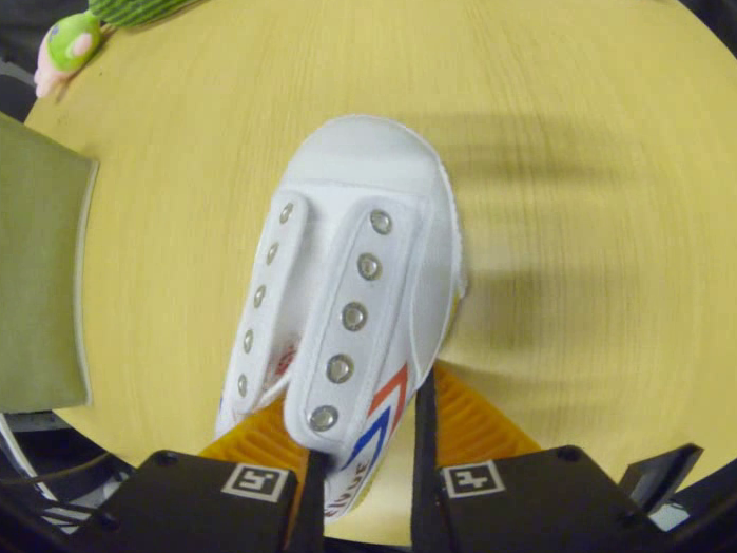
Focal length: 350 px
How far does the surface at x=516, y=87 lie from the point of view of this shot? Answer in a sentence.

The camera is 16.6 centimeters from the surface at x=516, y=87.

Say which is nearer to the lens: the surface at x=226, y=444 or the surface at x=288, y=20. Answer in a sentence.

The closer one is the surface at x=226, y=444.

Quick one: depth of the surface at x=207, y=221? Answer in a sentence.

The camera is 20.7 centimeters from the surface at x=207, y=221.

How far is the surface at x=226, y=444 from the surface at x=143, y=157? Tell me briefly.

Around 27.0 centimeters.

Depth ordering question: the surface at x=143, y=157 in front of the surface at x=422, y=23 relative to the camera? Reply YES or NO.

NO

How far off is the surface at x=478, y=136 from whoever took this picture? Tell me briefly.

16.9 centimeters, roughly.

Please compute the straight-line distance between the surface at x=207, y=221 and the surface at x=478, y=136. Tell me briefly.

~17.7 centimeters

